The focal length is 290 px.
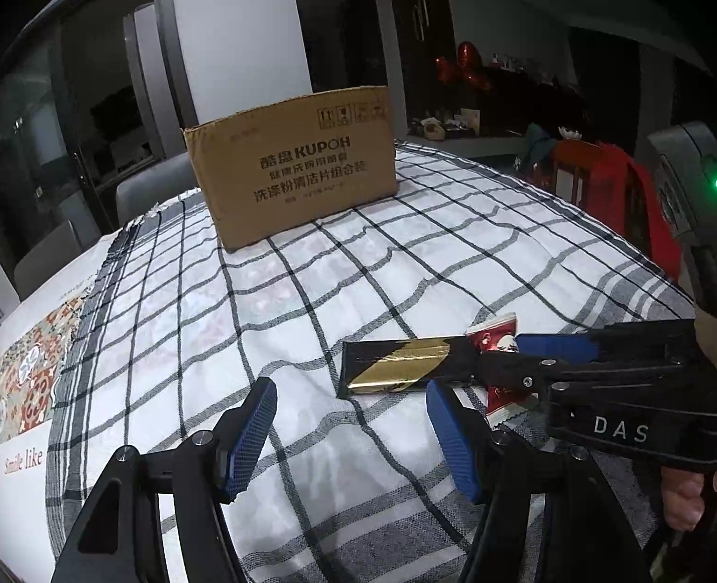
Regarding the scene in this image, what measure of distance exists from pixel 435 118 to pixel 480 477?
113.71 inches

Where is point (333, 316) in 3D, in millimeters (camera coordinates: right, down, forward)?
(-18, 19, 213)

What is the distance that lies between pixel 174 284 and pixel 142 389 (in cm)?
14.4

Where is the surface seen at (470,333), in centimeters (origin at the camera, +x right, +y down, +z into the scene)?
(7.1, 2.5, 16.9)

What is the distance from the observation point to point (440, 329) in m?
0.191

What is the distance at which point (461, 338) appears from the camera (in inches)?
6.68

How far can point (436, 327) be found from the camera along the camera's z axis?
7.62 inches

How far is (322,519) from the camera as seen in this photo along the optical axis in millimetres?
107

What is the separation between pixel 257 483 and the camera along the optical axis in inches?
4.79

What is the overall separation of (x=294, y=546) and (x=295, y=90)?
159.8 centimetres

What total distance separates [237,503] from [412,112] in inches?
110.56

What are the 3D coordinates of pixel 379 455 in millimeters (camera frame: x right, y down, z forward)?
(11, 84, 130)

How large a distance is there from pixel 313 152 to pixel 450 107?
8.950ft

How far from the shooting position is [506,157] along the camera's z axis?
256.6 centimetres

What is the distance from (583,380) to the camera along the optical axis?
3.01 inches

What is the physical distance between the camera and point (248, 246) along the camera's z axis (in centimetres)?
31.3

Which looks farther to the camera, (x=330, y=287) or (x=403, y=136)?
(x=403, y=136)

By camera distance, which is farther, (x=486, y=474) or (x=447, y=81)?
(x=447, y=81)

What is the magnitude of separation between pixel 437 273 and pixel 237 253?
216mm

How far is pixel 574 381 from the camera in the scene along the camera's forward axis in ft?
0.253

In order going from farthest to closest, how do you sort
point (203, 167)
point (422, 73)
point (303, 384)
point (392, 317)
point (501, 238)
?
point (422, 73), point (501, 238), point (203, 167), point (392, 317), point (303, 384)

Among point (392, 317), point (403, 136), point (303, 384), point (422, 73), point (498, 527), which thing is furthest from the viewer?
point (403, 136)

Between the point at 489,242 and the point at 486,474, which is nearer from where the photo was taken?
the point at 486,474
